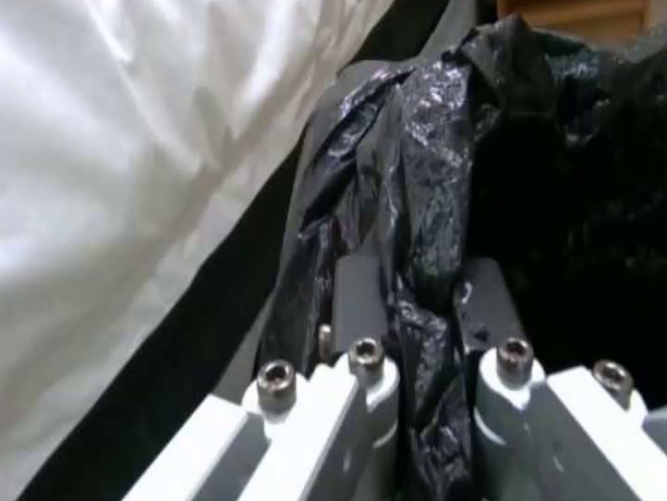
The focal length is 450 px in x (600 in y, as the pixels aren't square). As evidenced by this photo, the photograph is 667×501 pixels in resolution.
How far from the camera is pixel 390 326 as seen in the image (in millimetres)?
103

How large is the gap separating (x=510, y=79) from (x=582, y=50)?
0.052 meters

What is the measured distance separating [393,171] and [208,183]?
0.255 m

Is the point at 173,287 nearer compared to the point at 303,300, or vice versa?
the point at 303,300

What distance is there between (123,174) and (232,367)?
20.3cm

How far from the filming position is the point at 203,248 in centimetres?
35.8

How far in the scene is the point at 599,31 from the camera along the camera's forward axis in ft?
4.038

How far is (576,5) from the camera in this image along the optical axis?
1284mm

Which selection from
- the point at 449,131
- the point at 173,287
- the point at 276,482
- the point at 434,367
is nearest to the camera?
the point at 276,482

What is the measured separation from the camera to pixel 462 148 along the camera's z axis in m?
0.118

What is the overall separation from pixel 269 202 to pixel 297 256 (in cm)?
34.0

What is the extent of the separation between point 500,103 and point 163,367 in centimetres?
30.8

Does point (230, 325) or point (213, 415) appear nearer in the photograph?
point (213, 415)

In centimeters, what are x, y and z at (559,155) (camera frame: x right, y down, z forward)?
(8.5, -2.7, 16.2)

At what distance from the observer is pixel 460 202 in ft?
0.367

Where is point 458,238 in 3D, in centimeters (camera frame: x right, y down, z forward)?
(3.1, -0.2, 10.9)

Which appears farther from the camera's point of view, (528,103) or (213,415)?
(528,103)

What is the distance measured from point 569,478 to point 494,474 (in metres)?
0.019

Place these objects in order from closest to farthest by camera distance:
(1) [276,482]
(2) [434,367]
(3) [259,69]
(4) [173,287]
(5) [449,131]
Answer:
(1) [276,482], (2) [434,367], (5) [449,131], (4) [173,287], (3) [259,69]

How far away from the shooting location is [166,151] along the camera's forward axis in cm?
30.4

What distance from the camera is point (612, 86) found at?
0.166 meters

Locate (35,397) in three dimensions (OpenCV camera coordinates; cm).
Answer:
(-15.9, 5.9, 25.3)

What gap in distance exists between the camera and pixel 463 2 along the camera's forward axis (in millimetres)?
1201
